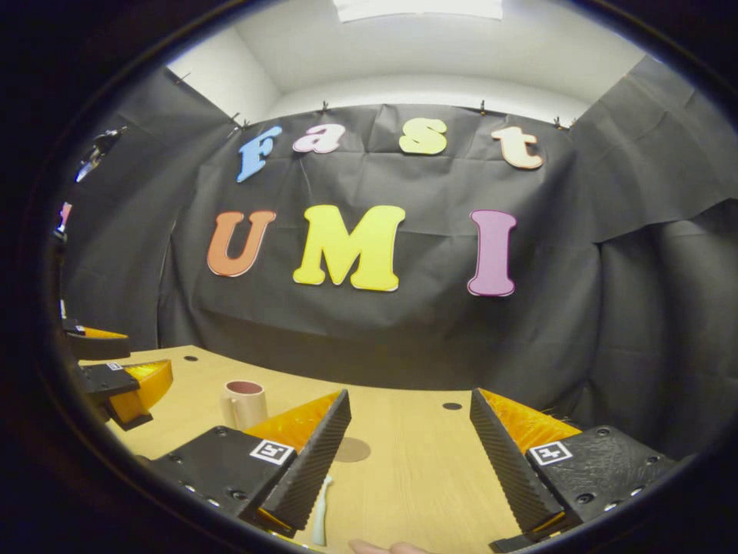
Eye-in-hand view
Quick one: depth of the point at column 317, row 319? Reply in plain English. Answer: 781mm, roughly.
Find the distance between the point at column 274, row 253 and the point at column 577, row 270. Reply in plain English. Answer: About 1069mm apart.
Along the viewing direction, how far away is the point at column 268, row 204? Reply in plain English. Answer: Close to 929mm.
Tell me how far into the scene the point at column 365, row 393 sits, measured from the camera. Reply in plain English. Answer: 663mm, roughly.
What's the camera's distance to the point at column 274, row 253? Reply in plain English. Answer: That's 869mm.
For this image, is the point at column 472, row 458 less than 640mm away from the camera? Answer: Yes.
Camera distance of the point at column 588, row 168? Reply in plain English. Answer: Estimated at 600mm.
Depth estimate for the point at column 577, row 270, please. Reply in plain English. Answer: I'd say 602mm.
